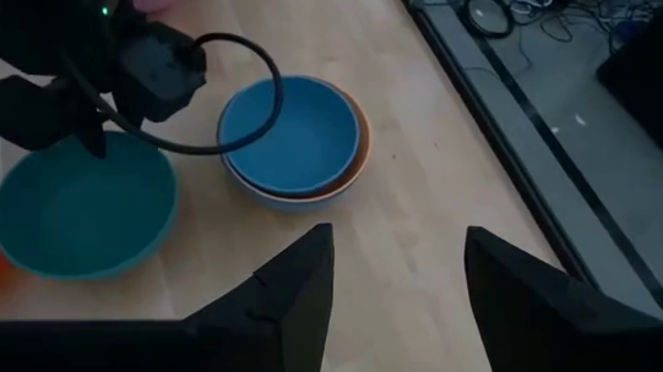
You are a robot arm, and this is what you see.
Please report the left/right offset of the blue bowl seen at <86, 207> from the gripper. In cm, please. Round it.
Looks like 29 centimeters to the left.

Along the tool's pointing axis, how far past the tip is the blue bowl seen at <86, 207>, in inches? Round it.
That'd be 11 inches.

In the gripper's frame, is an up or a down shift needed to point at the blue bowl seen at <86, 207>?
It's down.

